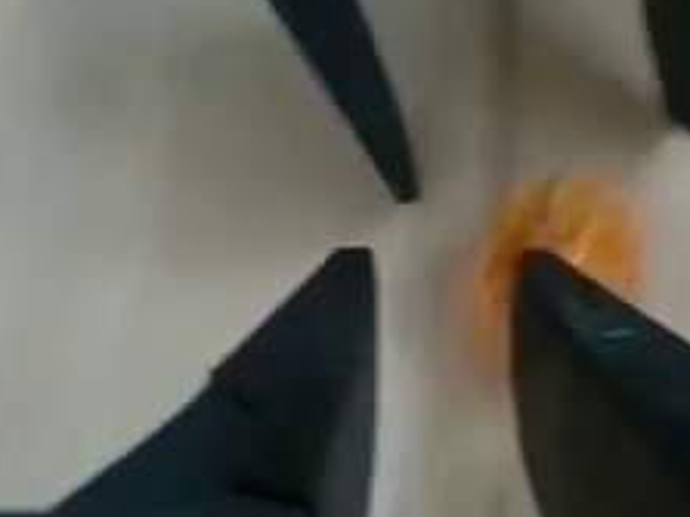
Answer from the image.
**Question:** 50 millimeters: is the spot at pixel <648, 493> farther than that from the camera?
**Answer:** yes

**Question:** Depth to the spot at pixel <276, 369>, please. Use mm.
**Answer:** 77 millimeters

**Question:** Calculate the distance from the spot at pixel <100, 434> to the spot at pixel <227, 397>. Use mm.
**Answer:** 87 millimeters

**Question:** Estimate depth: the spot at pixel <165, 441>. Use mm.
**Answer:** 67 millimeters

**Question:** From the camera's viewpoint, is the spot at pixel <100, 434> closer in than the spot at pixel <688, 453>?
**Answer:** no

